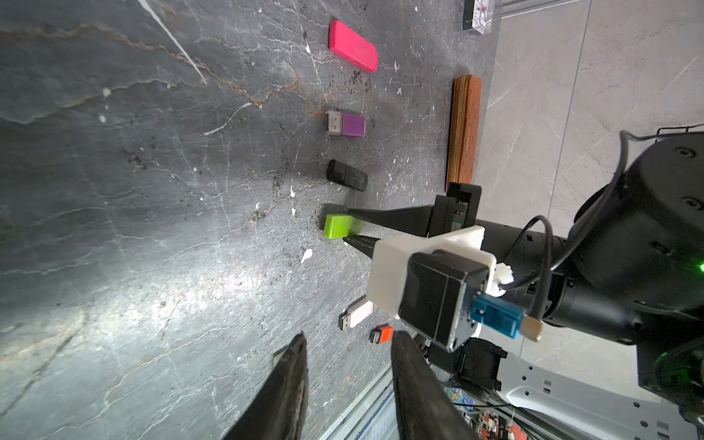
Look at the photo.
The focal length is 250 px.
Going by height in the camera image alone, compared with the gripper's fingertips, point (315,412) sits lower.
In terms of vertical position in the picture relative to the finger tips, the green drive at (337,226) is further up.
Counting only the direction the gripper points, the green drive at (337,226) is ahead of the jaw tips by 11.9 centimetres.
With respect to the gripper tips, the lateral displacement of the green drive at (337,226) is 1.1 centimetres to the left.
